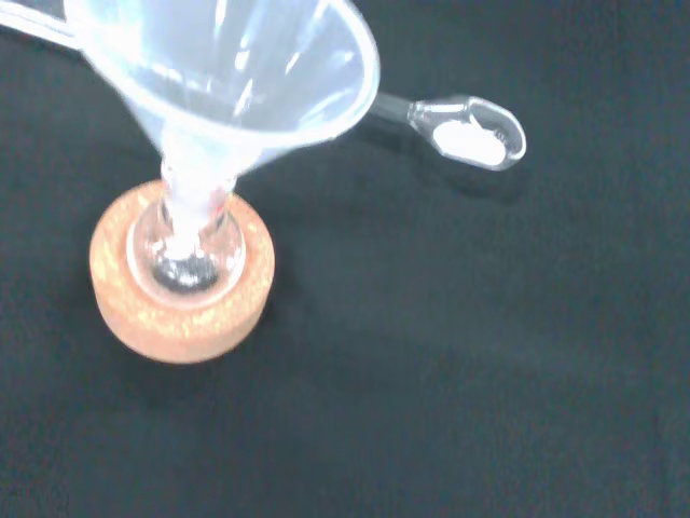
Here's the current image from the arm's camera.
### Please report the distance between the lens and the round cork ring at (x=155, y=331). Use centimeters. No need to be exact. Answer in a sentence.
It's 27 cm away.

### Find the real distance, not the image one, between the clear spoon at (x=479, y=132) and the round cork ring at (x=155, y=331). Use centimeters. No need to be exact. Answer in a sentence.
It comes to 22 cm.

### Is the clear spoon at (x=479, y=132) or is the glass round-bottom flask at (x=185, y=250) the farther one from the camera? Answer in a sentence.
The clear spoon sits farther back.

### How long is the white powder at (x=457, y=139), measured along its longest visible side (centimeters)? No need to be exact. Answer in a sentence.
I make the white powder at (x=457, y=139) about 4 cm.

